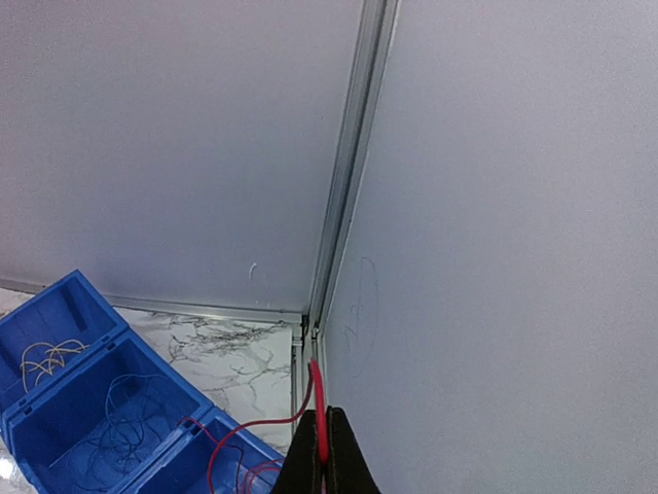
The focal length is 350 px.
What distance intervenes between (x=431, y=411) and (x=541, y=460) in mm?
100

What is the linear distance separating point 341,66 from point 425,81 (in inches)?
6.24

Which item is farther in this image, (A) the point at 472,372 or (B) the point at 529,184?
(A) the point at 472,372

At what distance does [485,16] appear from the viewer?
154 millimetres

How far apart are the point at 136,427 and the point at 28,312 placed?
22.3cm

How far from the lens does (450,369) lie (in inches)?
7.11

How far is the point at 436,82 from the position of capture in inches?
8.66

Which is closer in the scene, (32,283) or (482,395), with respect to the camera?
(482,395)

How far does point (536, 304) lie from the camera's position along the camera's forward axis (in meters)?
0.120

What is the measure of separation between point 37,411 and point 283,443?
0.312 meters

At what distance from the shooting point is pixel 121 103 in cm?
36.9

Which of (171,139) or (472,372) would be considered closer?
(472,372)

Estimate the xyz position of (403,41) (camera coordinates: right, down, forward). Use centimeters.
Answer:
(7.7, -18.7, 28.5)

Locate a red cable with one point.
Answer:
(319, 402)

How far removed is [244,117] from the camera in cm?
39.9

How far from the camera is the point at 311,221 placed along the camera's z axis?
0.497 m

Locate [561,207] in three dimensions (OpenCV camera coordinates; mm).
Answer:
(88, -14, 109)

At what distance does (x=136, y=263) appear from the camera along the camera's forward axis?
52.8 cm
